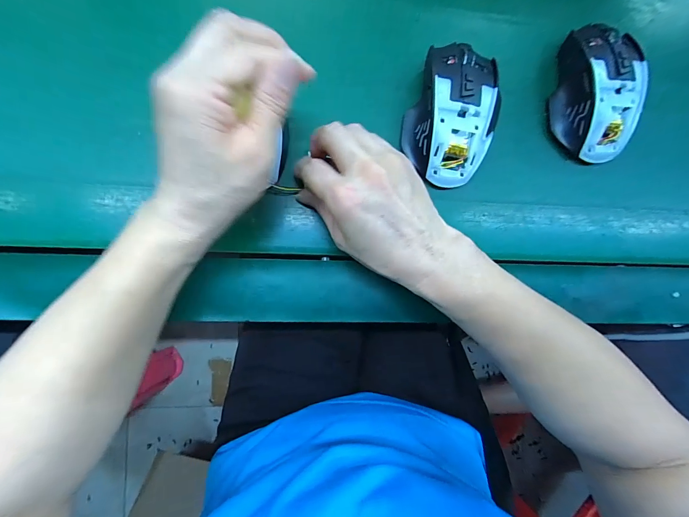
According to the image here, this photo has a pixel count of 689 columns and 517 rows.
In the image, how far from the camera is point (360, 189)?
19.8 cm

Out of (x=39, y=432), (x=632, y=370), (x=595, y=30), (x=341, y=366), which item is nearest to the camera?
(x=39, y=432)

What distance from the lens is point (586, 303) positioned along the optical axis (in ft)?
0.943

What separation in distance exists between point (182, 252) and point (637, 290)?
375mm

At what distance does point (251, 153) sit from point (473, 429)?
398mm

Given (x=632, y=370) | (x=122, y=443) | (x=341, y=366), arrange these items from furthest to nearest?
(x=122, y=443) → (x=341, y=366) → (x=632, y=370)

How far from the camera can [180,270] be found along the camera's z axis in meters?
0.199

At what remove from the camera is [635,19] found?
314 mm

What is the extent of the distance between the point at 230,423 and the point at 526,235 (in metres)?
0.408

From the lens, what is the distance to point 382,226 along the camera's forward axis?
206mm

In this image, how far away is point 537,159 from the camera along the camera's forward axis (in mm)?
314

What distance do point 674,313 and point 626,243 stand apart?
0.076m

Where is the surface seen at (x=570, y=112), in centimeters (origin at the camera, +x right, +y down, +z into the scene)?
(19.5, -12.6, 28.6)

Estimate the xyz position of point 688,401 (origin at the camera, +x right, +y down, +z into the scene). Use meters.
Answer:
(0.368, 0.153, 0.355)

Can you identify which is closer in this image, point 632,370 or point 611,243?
point 632,370

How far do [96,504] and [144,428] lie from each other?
0.246 metres

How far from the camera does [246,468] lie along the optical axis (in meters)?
0.345

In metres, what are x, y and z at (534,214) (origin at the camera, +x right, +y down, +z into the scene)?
(0.170, -0.039, 0.298)

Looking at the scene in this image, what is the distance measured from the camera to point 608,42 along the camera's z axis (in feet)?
0.912

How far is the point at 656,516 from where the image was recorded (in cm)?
19.7

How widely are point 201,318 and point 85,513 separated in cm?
121.7

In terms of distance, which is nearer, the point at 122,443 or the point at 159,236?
the point at 159,236

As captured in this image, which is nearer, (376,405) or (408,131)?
(408,131)
